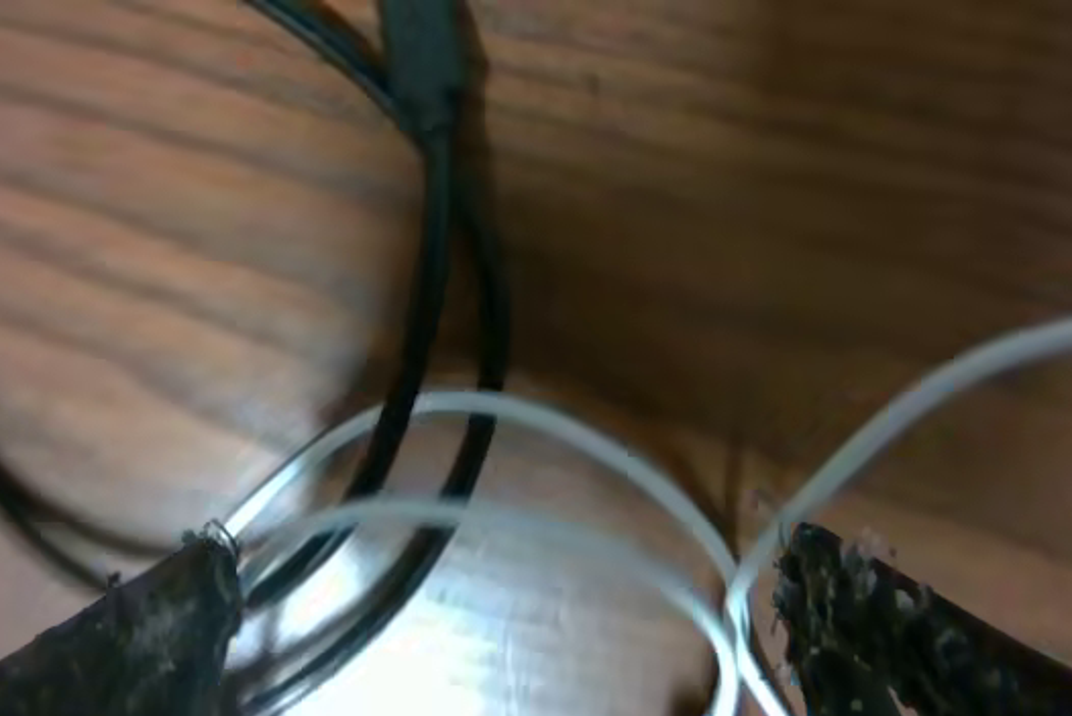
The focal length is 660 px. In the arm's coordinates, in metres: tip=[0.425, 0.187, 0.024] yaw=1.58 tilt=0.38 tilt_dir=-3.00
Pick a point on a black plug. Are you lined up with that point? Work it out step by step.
Black plug: at (426, 60)
Spot straight below the gripper: (499, 539)
Gap right in the picture ≈ -0.013 m
Gap up in the picture ≈ 0.086 m
Picture right, in the arm's axes = (cos(yaw), sin(yaw)) = (cos(1.58), sin(1.58)) = (-0.009, 1.000)
Picture up, in the arm's axes = (-sin(yaw), cos(yaw)) = (-1.000, -0.009)
Move = gap right × picture right + gap up × picture up = -0.013 × (-0.009, 1.000) + 0.086 × (-1.000, -0.009) = (-0.086, -0.014) m
Goal = tip + move = (0.425, 0.187) + (-0.086, -0.014) = (0.339, 0.173) m
Distance to move = √((-0.086)² + (-0.014)²) = 0.087 m
Lined up (within 0.02 m)? 0.087 ≥ 0.02, so no
